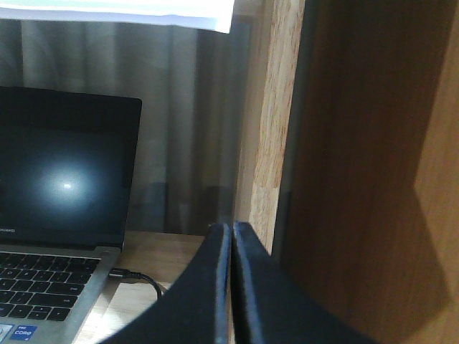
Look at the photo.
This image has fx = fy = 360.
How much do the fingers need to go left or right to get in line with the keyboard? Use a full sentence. Seen from the wrist camera, the keyboard is offset from the fingertips by 0.203 meters left.
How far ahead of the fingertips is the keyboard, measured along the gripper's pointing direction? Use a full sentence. Projected onto the approach axis, the distance from the fingertips to the keyboard comes to 0.217 meters.
